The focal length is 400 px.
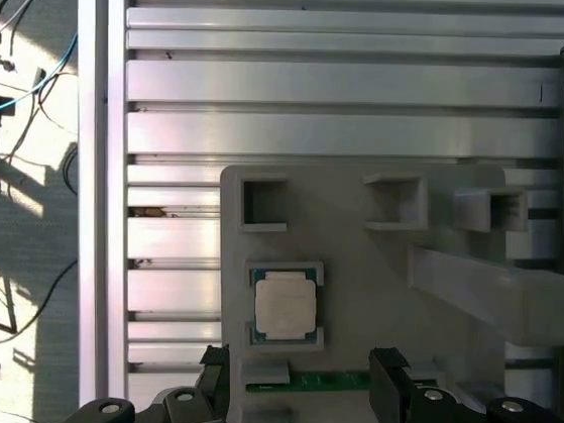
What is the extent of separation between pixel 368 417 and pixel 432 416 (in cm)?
23.5

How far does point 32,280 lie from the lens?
43.69 inches

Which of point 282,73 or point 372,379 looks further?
point 282,73

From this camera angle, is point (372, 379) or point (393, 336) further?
point (393, 336)

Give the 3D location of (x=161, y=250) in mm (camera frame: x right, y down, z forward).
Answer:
(-91, 30, 301)

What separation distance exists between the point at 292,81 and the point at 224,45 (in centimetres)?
5.8

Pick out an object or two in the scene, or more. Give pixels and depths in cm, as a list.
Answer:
- cpu [285, 305]: 28.4 cm
- tray [358, 265]: 30.2 cm

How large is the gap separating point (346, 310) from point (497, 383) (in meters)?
0.132

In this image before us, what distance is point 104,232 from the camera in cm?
30.5

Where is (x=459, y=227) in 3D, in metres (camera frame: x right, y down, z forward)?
(0.132, 0.012, 0.298)

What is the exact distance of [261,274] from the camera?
28.6 cm

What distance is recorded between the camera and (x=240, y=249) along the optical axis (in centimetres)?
29.7

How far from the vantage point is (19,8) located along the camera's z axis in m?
1.080

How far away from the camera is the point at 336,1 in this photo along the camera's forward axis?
30.3 centimetres

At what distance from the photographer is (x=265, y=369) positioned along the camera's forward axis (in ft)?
0.941

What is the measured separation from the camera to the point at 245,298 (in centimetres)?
29.6

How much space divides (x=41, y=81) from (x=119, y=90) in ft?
3.284

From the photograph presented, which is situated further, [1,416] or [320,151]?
[1,416]
